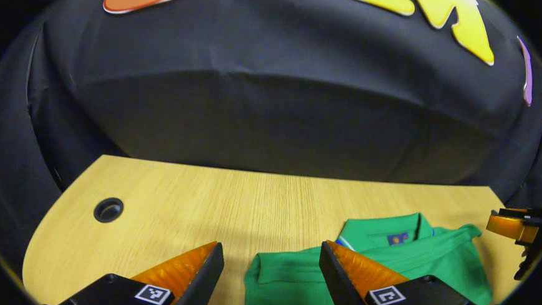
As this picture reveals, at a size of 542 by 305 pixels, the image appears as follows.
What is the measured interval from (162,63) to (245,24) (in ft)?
0.413

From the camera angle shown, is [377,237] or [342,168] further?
[342,168]

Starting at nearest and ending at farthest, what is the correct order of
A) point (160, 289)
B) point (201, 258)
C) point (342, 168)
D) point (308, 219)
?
point (160, 289) < point (201, 258) < point (308, 219) < point (342, 168)

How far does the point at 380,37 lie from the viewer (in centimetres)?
19.0

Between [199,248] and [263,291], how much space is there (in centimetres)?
9.0

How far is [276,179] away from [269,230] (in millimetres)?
110

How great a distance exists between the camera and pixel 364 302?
0.059 m

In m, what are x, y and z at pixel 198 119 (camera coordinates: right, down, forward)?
(-0.104, -0.055, 0.270)

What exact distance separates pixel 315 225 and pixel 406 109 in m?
0.228

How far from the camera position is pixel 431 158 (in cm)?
28.6

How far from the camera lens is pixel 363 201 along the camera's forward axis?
27.5cm

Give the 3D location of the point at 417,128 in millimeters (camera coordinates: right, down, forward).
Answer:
(231, -50, 254)

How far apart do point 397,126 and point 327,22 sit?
19.5cm

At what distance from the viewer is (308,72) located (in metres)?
0.228

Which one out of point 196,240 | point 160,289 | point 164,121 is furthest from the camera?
point 164,121

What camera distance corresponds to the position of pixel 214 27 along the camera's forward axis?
0.202 meters

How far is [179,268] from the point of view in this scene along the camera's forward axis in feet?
0.301

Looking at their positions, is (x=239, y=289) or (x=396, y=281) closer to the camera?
(x=396, y=281)

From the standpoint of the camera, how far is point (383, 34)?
18.7cm

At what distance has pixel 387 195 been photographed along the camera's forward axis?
291mm

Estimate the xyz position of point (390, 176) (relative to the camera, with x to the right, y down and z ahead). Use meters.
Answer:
(0.218, 0.045, 0.315)

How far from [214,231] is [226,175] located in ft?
0.389

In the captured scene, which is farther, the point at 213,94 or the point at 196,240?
the point at 213,94
